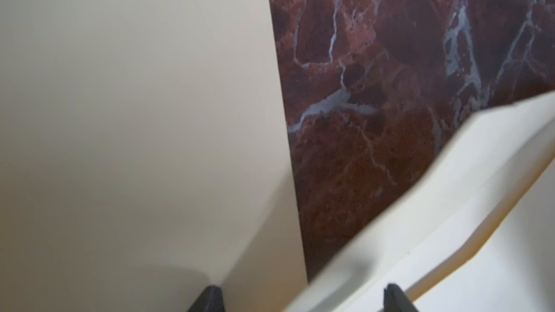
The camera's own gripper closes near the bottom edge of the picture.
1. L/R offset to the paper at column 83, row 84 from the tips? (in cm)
6.5 to the left
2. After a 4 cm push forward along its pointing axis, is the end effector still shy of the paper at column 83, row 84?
No
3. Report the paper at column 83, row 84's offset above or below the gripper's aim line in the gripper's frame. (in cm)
6.1 up
